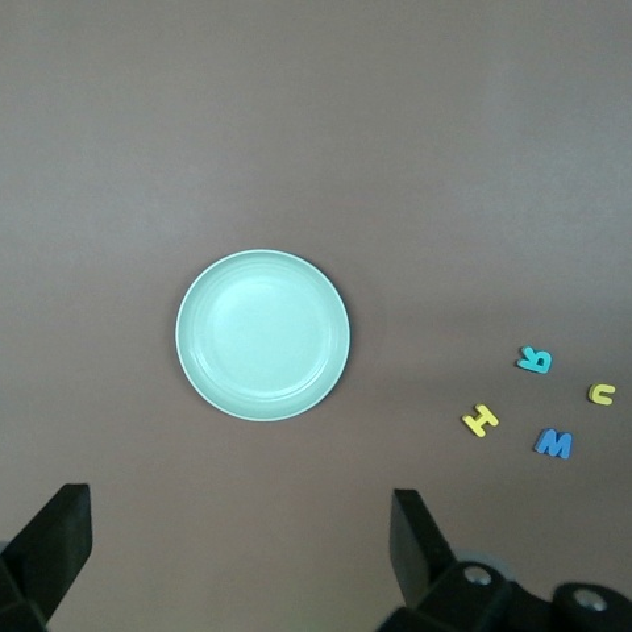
the green plate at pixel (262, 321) height off gripper centerline, wrist view (cm) = up 2
fingertip plane to the green plate (cm) = 44
